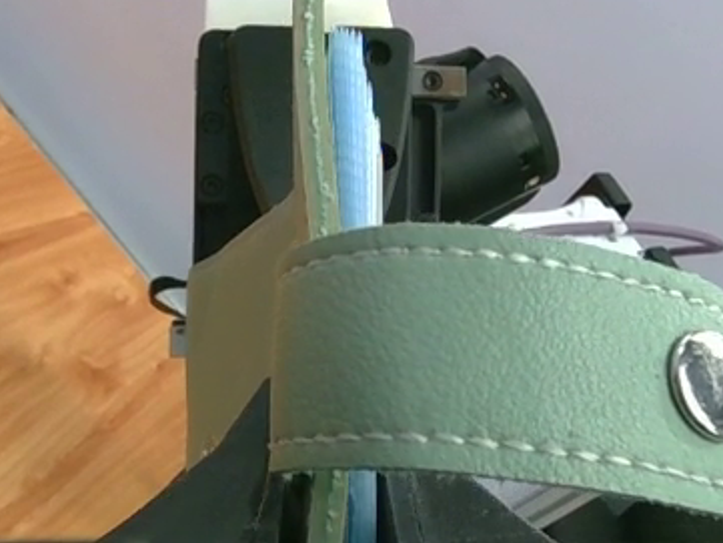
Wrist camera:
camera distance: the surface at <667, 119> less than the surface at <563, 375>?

no

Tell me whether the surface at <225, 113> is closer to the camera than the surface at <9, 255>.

yes

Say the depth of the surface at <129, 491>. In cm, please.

about 69.5 centimetres

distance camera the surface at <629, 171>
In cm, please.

about 83.0 centimetres

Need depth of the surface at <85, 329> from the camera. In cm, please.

about 77.8 centimetres

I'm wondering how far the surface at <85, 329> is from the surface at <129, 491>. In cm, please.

about 16.3 centimetres

